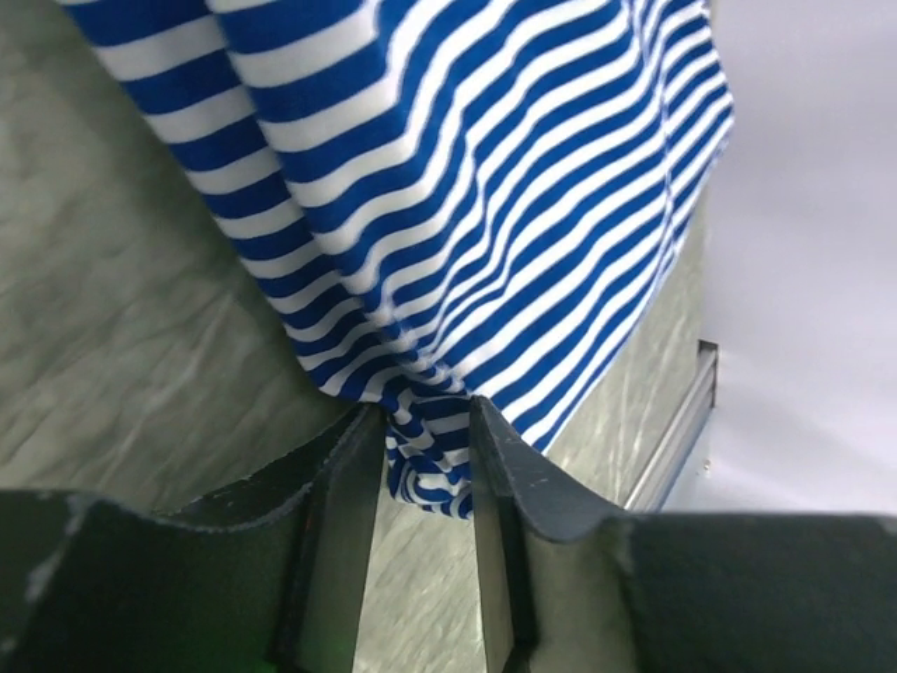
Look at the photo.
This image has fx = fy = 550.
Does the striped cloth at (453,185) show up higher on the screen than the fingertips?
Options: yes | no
yes
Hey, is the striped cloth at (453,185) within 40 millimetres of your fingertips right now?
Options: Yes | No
No
